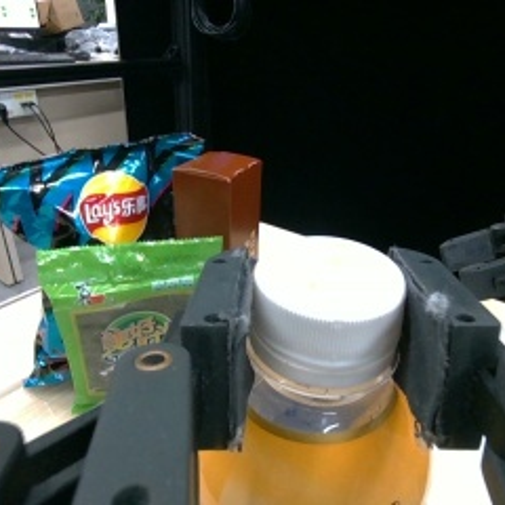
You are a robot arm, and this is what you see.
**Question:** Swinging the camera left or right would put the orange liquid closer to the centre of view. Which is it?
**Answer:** right

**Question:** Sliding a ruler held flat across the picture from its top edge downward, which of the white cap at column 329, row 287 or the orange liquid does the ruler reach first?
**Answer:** the white cap

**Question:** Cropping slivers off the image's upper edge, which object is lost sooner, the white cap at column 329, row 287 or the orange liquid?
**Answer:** the white cap

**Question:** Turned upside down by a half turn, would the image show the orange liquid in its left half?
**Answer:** yes

